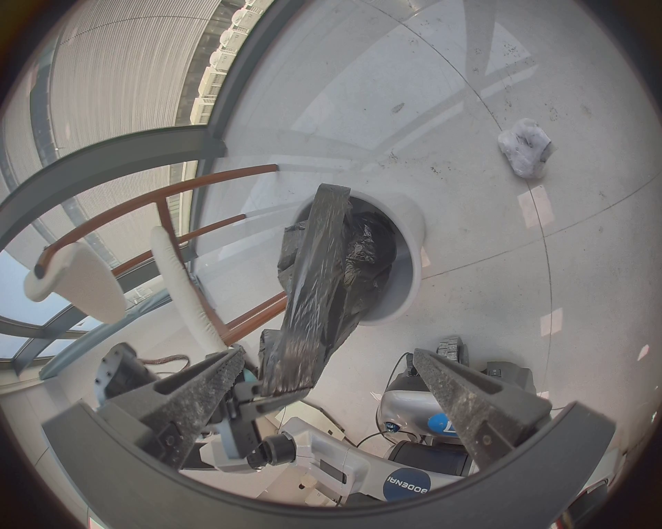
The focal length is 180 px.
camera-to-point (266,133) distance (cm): 51.6
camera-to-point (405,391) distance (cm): 35.9
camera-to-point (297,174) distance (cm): 52.1
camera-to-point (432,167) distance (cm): 31.9
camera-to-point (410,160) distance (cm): 33.7
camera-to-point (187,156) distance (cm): 56.5
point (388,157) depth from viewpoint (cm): 36.1
